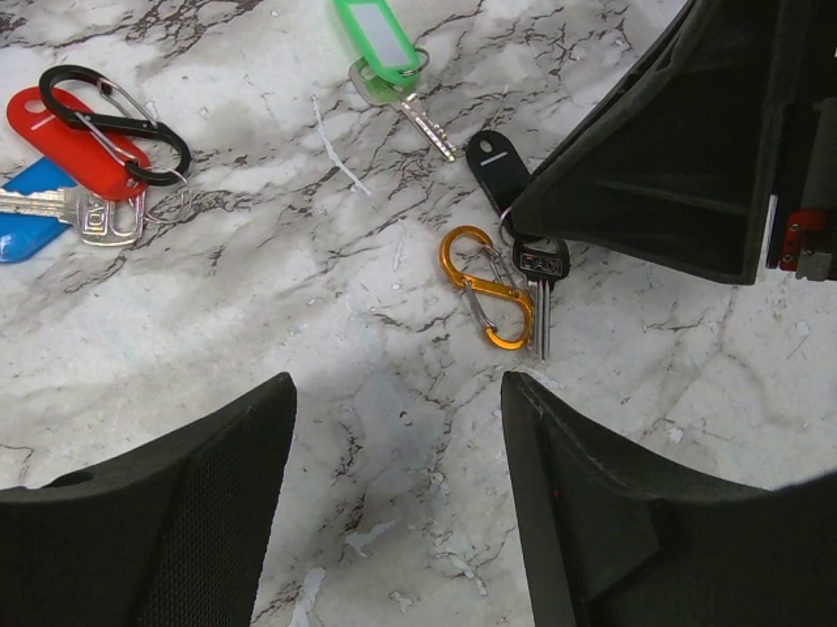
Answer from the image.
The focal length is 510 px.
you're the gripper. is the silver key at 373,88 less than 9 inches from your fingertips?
Yes
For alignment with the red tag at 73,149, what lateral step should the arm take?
Left by 10.5 centimetres
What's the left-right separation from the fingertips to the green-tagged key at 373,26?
Left by 1.1 centimetres
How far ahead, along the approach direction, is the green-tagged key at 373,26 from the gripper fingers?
12.9 centimetres
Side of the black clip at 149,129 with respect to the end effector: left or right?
Left
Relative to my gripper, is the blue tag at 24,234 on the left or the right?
Left
